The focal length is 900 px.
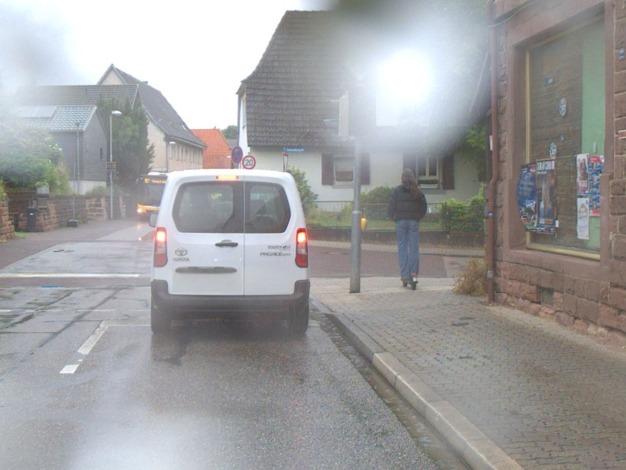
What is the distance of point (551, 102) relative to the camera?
10713 millimetres

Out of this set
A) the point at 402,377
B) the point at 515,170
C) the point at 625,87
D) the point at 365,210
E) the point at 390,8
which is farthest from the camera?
the point at 365,210

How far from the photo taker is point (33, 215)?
3407cm

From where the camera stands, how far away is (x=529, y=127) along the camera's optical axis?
37.4 ft

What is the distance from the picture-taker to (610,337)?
877 cm

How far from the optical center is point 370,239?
28.5m

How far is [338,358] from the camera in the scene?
8857 millimetres

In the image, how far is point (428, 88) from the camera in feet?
103

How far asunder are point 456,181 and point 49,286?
25.8 m

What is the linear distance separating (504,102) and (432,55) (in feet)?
65.7

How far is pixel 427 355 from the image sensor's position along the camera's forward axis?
8.17m

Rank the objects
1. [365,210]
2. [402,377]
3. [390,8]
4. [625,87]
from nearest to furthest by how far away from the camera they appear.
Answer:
1. [402,377]
2. [625,87]
3. [390,8]
4. [365,210]

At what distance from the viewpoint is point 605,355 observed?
26.3ft

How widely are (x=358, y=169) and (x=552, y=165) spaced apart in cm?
2800

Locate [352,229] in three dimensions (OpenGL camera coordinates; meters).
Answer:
(1.23, 0.16, -28.63)

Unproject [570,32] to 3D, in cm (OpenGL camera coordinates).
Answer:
(285, 214, -1009)

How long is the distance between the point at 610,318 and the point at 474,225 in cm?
1960

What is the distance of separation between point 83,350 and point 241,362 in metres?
1.70

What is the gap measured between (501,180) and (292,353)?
161 inches

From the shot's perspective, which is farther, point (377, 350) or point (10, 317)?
point (10, 317)

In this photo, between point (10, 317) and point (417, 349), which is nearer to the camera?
point (417, 349)

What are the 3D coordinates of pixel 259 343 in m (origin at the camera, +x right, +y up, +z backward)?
(-0.56, -1.09, -9.61)
